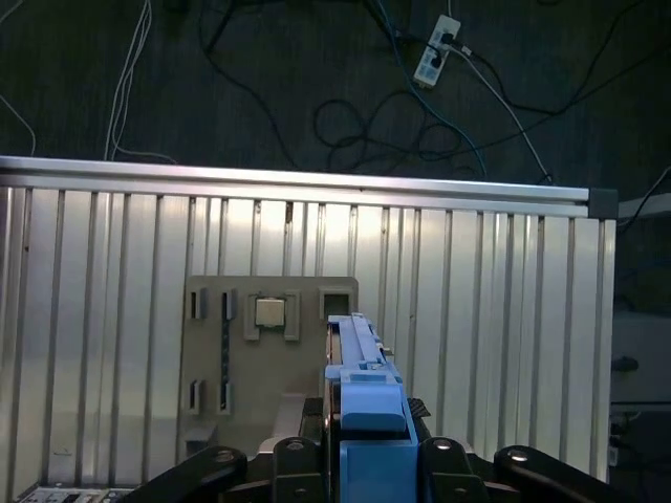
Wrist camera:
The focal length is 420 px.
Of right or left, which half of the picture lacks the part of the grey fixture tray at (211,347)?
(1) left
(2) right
(2)
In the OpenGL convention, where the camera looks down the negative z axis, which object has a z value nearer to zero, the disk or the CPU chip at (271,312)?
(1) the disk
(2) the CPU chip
(1)
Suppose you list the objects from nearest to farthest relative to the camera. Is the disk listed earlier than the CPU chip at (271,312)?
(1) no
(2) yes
(2)
